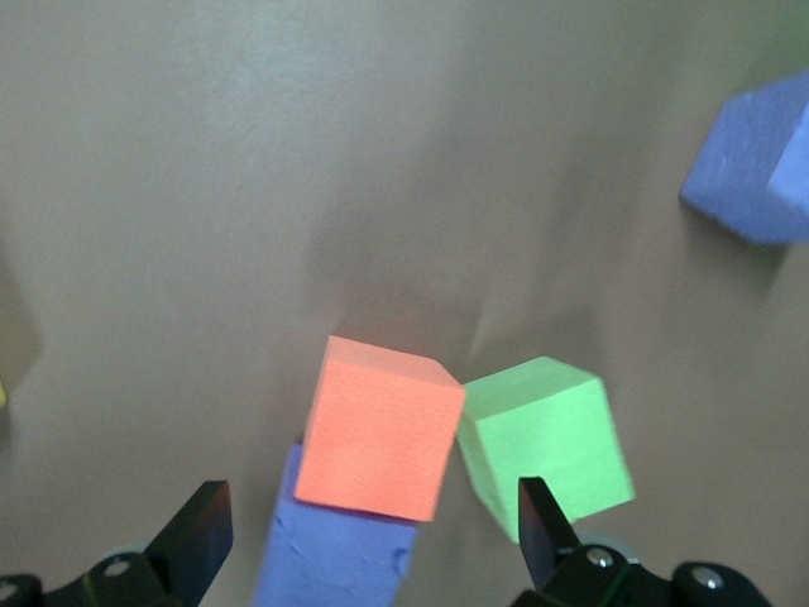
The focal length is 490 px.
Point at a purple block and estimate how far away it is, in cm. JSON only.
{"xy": [333, 557], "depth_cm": 20.4}
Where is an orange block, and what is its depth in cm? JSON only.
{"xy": [386, 411], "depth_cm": 19.8}
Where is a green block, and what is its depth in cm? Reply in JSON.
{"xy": [535, 420], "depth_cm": 21.1}
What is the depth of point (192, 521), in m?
0.122
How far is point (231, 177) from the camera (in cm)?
23.8
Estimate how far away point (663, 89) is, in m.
0.264
